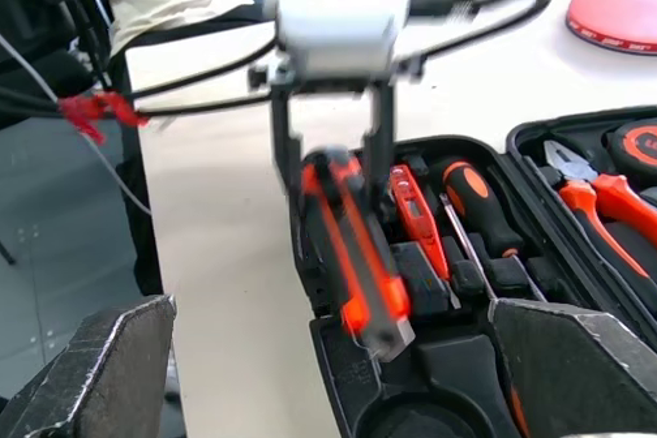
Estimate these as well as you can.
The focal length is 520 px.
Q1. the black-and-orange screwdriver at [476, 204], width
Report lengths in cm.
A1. 2.4cm

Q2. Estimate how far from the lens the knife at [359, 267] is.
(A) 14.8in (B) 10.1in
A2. (B)

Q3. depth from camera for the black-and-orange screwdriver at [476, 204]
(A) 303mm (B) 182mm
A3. (A)

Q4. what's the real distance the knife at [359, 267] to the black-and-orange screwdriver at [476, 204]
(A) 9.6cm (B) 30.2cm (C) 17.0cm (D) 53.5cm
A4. (A)

